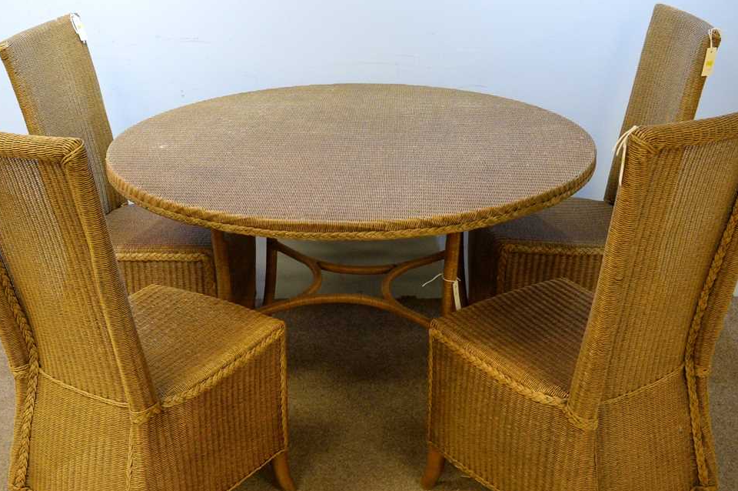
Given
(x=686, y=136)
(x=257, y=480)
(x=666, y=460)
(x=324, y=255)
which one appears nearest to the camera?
(x=686, y=136)

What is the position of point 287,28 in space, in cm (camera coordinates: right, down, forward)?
(-23, -60, 255)

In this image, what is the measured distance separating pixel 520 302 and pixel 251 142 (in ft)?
2.23

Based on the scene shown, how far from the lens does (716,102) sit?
2.64 meters

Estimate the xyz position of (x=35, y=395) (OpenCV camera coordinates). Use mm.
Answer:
(-630, 284, 1706)

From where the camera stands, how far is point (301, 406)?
2.32m

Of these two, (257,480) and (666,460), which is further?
(257,480)

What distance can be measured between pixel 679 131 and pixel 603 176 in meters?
1.38

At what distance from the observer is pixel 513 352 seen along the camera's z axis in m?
1.73

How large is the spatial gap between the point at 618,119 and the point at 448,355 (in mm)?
1165

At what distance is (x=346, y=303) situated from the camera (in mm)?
2580

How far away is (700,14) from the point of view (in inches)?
100

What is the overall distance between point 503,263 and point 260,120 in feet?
2.21

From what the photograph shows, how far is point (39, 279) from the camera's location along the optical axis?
1506mm

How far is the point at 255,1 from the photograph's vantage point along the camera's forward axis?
8.26 ft

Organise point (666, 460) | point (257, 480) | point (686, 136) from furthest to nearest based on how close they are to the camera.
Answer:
point (257, 480) > point (666, 460) > point (686, 136)

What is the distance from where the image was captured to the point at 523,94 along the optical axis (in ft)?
8.63

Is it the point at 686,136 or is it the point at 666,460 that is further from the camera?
the point at 666,460

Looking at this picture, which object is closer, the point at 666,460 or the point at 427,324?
the point at 666,460

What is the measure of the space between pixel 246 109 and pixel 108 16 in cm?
56

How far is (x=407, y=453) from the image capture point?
7.03ft

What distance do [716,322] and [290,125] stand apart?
1.03 metres

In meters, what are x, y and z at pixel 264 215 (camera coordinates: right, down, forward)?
(-0.19, -0.05, 1.65)
